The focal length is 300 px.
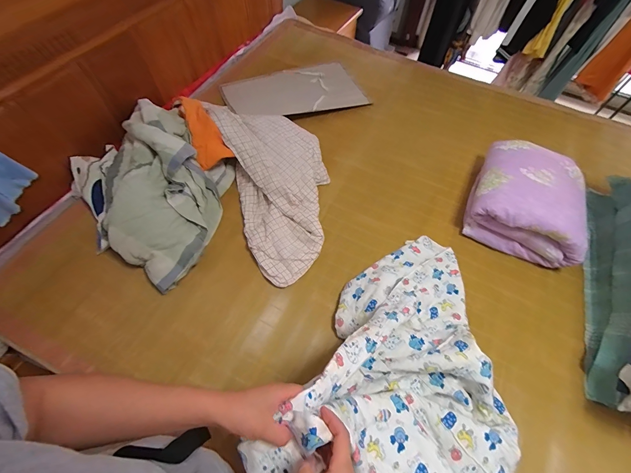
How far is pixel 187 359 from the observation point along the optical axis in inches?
28.97

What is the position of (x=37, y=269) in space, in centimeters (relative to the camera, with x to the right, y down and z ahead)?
(-80.5, 9.6, 86.7)

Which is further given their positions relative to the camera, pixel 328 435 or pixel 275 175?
pixel 275 175

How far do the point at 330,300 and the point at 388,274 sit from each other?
0.175 meters

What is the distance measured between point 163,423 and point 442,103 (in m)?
1.482

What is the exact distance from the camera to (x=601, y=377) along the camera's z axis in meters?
0.730

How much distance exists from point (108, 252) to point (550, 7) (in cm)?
201.2

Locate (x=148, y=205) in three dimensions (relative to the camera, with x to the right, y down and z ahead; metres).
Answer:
(-0.455, -0.085, 0.816)

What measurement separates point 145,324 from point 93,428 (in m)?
0.494

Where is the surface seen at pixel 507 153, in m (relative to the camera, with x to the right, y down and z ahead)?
(0.623, -0.267, 0.968)

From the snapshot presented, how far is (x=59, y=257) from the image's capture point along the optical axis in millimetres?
884

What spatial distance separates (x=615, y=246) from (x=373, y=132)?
2.724 feet

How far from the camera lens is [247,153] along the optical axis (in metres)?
0.960

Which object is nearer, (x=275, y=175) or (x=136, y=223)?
(x=136, y=223)

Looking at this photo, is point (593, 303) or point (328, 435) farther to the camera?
point (593, 303)

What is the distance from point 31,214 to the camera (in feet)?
2.967

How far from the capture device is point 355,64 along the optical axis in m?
1.362

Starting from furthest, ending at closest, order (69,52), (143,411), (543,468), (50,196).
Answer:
(50,196) > (69,52) > (543,468) > (143,411)

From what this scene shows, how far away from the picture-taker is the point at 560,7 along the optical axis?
1.301 meters

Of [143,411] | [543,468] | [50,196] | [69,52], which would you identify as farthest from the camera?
[50,196]

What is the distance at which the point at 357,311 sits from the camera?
776mm

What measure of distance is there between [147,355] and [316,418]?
1.820 feet

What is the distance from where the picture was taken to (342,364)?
0.503 m
